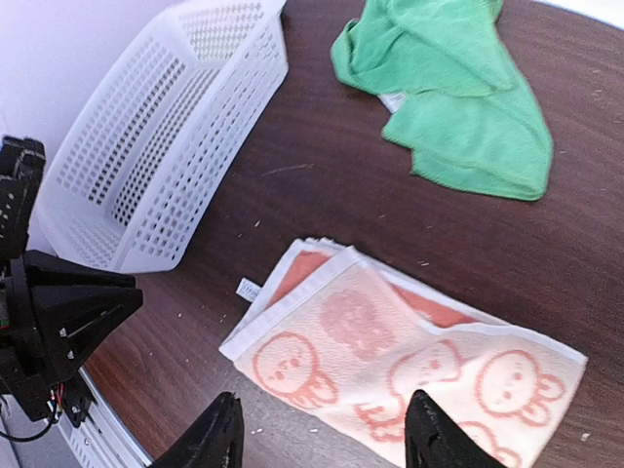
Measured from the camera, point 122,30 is 45 cm away.
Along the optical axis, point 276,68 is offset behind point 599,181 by 13 cm.
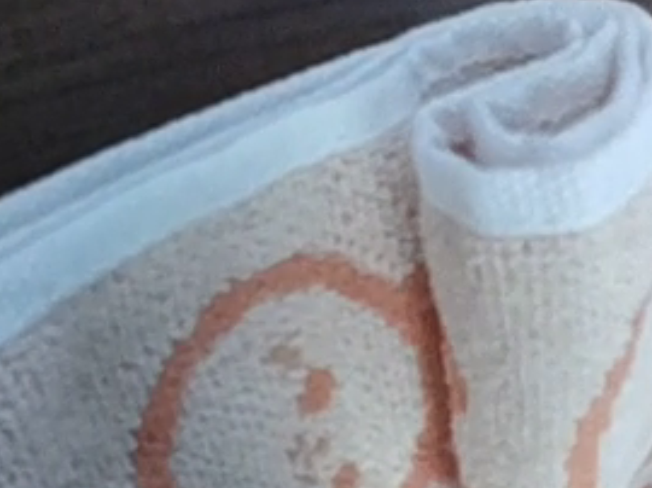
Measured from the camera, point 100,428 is 8 cm away.
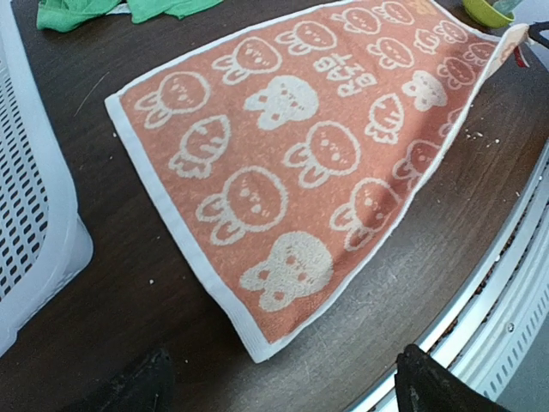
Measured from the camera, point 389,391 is 19 cm away.
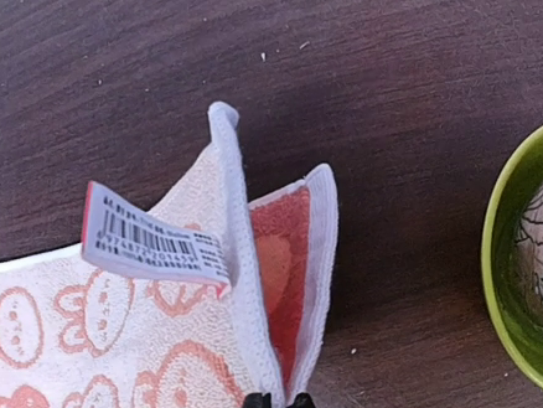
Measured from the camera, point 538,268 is 12 cm away.
